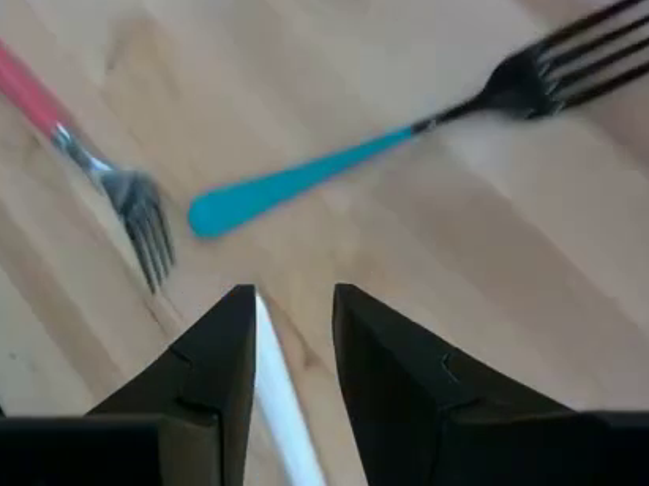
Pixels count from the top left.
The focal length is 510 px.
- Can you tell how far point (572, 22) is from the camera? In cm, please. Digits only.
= 15.5
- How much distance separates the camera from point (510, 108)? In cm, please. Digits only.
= 16.2
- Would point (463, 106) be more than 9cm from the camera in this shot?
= Yep
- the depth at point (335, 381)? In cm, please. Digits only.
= 19.8
